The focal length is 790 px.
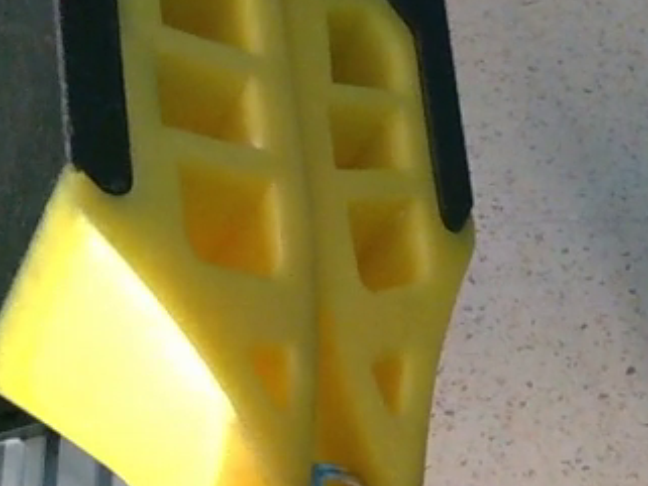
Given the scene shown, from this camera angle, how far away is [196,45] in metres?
0.08

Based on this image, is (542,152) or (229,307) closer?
(229,307)

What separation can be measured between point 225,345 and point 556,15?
1.468ft

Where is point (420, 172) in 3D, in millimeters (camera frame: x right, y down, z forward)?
(11, -8, 95)

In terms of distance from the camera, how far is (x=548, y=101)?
430 mm

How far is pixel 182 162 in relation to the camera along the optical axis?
7.3 centimetres

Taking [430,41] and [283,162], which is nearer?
[283,162]

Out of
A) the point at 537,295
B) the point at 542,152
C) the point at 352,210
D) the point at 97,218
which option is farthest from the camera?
the point at 542,152

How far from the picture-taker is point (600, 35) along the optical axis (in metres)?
0.45

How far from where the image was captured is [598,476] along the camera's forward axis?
0.30 metres

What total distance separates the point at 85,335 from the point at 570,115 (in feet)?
1.26

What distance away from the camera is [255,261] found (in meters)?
0.08

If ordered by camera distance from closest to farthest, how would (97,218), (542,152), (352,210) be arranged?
(97,218) → (352,210) → (542,152)

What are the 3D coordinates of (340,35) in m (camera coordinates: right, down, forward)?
(0.002, -0.024, 0.096)

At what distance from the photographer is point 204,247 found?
0.08 meters

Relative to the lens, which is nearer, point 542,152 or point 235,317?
point 235,317

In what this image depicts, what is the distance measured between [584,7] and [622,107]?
8.8 centimetres

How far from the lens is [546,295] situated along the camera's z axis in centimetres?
35.5

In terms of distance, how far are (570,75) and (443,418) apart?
21.1 centimetres

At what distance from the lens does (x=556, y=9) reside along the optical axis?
0.47 m

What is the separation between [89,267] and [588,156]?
14.33 inches

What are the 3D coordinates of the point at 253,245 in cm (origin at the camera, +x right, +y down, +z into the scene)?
(-0.7, 0.0, 7.9)
